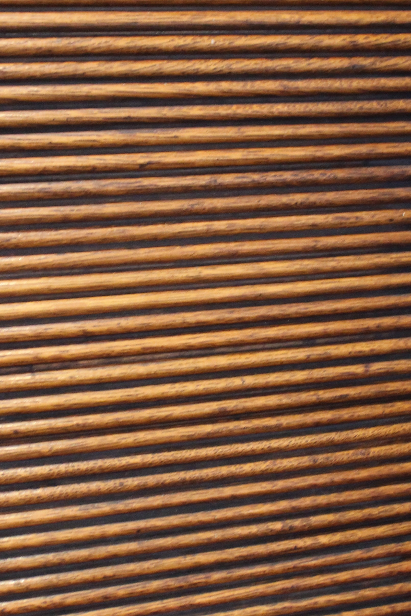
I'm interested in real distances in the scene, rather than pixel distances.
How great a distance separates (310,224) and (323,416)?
0.54ft

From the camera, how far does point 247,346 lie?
97cm

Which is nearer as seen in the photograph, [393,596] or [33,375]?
[33,375]

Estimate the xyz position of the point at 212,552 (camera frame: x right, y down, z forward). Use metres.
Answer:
(0.01, 0.20, 0.98)

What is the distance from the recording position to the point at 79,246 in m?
0.90

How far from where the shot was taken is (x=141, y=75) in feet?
2.93

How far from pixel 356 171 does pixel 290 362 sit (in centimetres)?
17

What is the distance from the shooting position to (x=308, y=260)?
3.22ft

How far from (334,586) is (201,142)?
0.41m

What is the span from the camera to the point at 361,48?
0.97m

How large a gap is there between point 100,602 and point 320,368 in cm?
27

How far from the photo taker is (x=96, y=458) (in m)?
0.93

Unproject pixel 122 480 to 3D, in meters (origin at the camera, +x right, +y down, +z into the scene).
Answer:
(-0.07, 0.14, 0.94)

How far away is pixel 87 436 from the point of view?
0.92 m

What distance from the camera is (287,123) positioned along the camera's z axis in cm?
95

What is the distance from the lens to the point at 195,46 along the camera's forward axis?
91 centimetres

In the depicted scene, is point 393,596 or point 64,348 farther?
point 393,596

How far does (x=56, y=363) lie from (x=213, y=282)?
15 cm

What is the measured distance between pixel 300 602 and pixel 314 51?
0.47 metres

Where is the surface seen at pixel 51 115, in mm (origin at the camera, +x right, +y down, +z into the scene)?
(-116, -146, 871)
